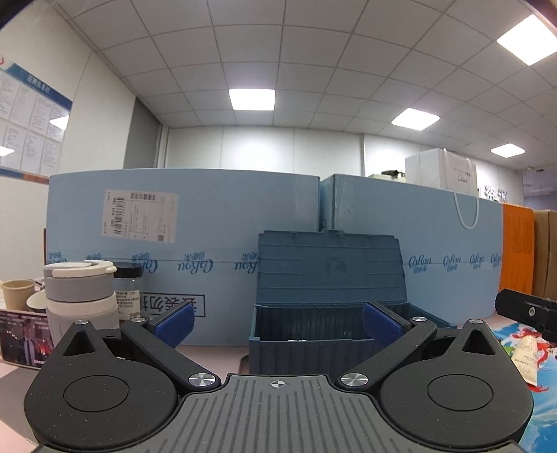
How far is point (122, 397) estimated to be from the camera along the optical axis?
4.7 cm

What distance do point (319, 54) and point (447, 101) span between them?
70.03 inches

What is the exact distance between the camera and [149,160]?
3386 mm

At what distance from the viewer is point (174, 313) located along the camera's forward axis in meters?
0.112

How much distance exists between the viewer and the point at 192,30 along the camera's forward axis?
5.268 feet

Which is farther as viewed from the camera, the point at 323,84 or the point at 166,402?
the point at 323,84

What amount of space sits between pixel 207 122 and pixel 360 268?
4.112 metres

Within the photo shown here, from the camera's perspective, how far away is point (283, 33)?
1.722 metres

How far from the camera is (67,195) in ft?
1.030

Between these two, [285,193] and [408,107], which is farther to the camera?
[408,107]

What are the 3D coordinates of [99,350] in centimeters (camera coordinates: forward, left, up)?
(6.4, 5.8, -3.6)

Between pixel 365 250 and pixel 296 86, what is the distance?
2.973m

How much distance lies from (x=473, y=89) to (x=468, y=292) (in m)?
3.026

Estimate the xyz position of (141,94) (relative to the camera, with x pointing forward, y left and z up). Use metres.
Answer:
(2.631, 1.783, 1.885)

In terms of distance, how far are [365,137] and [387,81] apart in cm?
167.6

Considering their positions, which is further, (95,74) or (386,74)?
(386,74)

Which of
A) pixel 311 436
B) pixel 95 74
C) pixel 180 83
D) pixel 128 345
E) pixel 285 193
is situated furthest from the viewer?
pixel 180 83

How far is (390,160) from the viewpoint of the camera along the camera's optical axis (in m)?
4.011

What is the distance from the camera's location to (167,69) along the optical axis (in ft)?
7.113

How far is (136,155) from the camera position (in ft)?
9.763

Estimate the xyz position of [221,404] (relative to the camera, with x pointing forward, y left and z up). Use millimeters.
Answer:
(51, 14, -38)

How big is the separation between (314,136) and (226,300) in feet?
13.372

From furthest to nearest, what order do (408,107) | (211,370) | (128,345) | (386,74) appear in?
(408,107)
(386,74)
(211,370)
(128,345)
